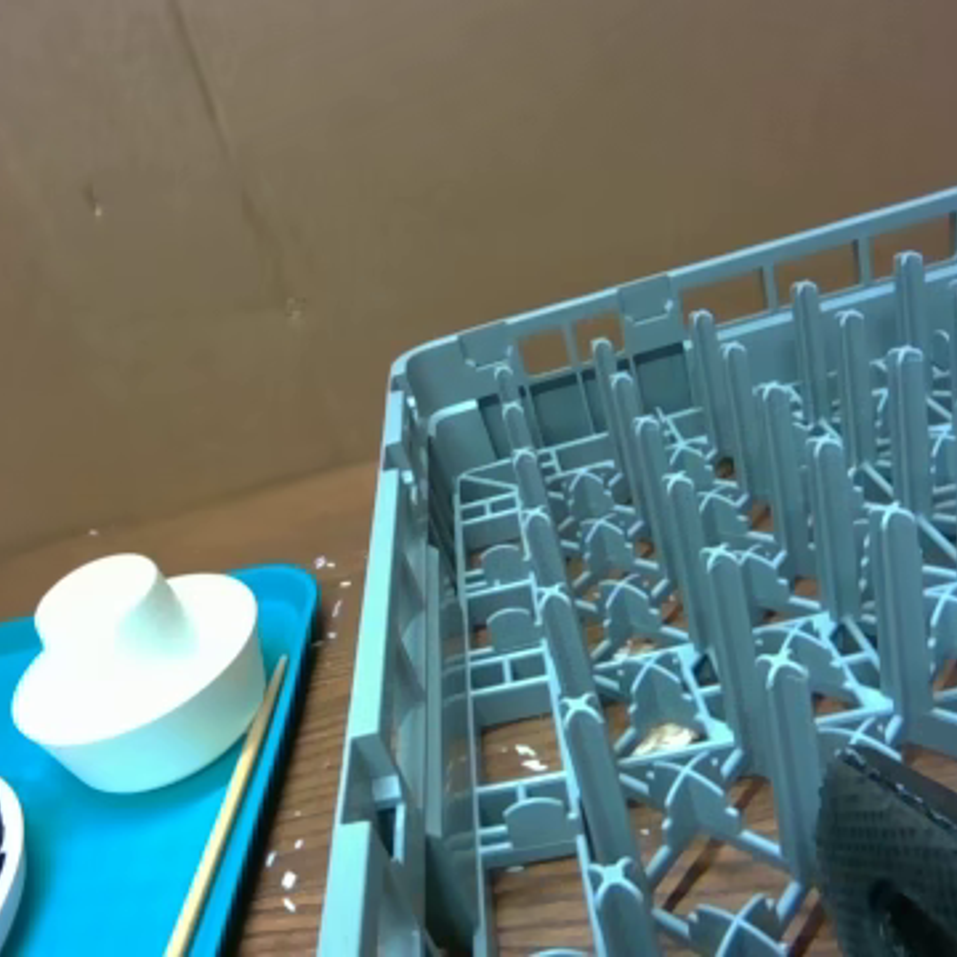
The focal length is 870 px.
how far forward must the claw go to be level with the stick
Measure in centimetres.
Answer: Around 24.7 cm.
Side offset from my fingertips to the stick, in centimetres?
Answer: 6.5 cm left.
